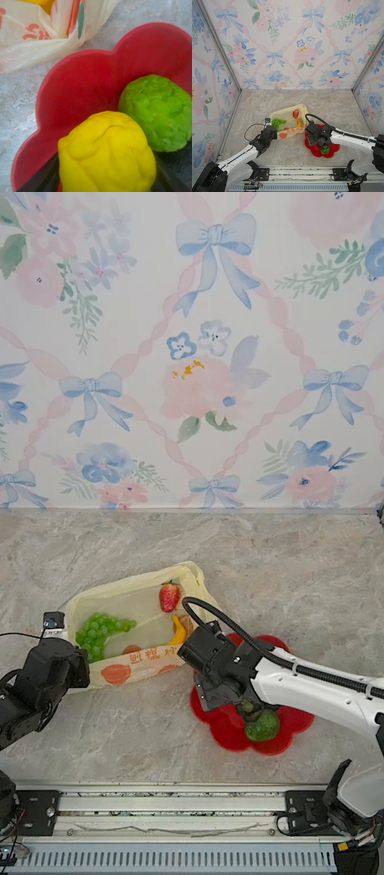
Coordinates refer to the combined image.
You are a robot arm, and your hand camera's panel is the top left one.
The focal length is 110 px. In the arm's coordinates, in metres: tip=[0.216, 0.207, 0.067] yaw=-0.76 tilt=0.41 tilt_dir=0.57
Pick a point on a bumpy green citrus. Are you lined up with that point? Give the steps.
Bumpy green citrus: at (158, 112)
Going straight down, the gripper lands at: (103, 131)
Error right in the image ≈ 0.043 m
Error up in the image ≈ 0.037 m
Image right, in the arm's axes = (cos(yaw), sin(yaw)) = (cos(-0.76), sin(-0.76)) = (0.725, -0.689)
Image up, in the arm's axes = (-sin(yaw), cos(yaw)) = (0.689, 0.725)
Move = error right * image right + error up * image up = 0.043 * (0.725, -0.689) + 0.037 * (0.689, 0.725) = (0.057, -0.003) m
Target = tip + move = (0.216, 0.207) + (0.057, -0.003) = (0.273, 0.204) m
Distance to move = sqrt(0.057^2 + (-0.003)^2) = 0.057 m
Lined up (within 0.02 m)? 0.057 >= 0.02, so no
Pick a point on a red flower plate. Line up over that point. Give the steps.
Red flower plate: at (92, 83)
Going straight down, the gripper lands at: (103, 131)
Error right in the image ≈ -0.014 m
Error up in the image ≈ 0.061 m
Image right, in the arm's axes = (cos(yaw), sin(yaw)) = (cos(-0.76), sin(-0.76)) = (0.725, -0.689)
Image up, in the arm's axes = (-sin(yaw), cos(yaw)) = (0.689, 0.725)
Move = error right * image right + error up * image up = -0.014 * (0.725, -0.689) + 0.061 * (0.689, 0.725) = (0.032, 0.054) m
Target = tip + move = (0.216, 0.207) + (0.032, 0.054) = (0.248, 0.261) m
Distance to move = sqrt(0.032^2 + 0.054^2) = 0.063 m
Lined up before the move (within 0.02 m)? 0.063 >= 0.02, so no
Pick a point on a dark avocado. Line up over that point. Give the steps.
Dark avocado: at (191, 159)
Going straight down, the gripper lands at: (103, 131)
Error right in the image ≈ 0.090 m
Error up in the image ≈ -0.012 m
Image right, in the arm's axes = (cos(yaw), sin(yaw)) = (cos(-0.76), sin(-0.76)) = (0.725, -0.689)
Image up, in the arm's axes = (-sin(yaw), cos(yaw)) = (0.689, 0.725)
Move = error right * image right + error up * image up = 0.090 * (0.725, -0.689) + (-0.012) * (0.689, 0.725) = (0.057, -0.071) m
Target = tip + move = (0.216, 0.207) + (0.057, -0.071) = (0.273, 0.136) m
Distance to move = sqrt(0.057^2 + (-0.071)^2) = 0.091 m
Lined up before the move (within 0.02 m)? 0.091 >= 0.02, so no
